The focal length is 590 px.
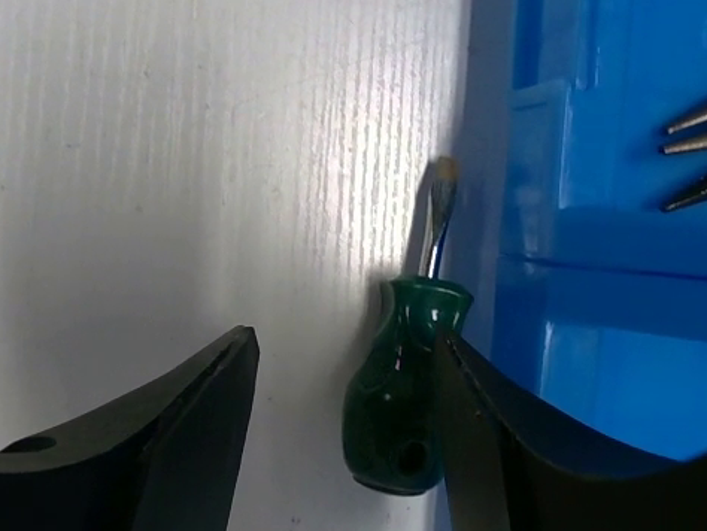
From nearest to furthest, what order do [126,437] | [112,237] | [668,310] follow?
[126,437]
[668,310]
[112,237]

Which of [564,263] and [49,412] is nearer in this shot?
[564,263]

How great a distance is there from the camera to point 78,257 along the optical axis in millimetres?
166

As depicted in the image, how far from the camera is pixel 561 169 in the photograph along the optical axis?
0.416ft

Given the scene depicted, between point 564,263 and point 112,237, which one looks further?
point 112,237

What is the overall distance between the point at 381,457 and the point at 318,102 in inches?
4.00

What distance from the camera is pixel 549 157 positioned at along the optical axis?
129 mm

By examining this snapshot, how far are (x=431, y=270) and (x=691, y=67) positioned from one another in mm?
109

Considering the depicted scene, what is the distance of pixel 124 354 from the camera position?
170 millimetres

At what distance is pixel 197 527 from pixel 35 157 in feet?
0.38

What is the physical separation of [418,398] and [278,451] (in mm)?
53

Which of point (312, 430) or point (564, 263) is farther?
point (312, 430)

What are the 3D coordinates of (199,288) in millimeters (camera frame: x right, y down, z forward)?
(-45, 7, 172)

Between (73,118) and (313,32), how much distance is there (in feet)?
0.23

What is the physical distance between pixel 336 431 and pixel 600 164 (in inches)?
4.30

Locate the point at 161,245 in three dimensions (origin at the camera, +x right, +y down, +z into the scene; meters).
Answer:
(-0.055, -0.006, 0.169)

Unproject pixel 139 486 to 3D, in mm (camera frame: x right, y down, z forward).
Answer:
(-27, 28, 74)

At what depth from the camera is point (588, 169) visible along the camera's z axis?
0.13 meters

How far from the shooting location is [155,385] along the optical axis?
0.338ft

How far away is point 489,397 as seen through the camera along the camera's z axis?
96 millimetres

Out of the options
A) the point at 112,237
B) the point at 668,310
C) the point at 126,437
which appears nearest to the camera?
the point at 126,437

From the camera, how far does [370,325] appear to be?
18.0 cm

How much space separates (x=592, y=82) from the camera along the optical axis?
0.414ft
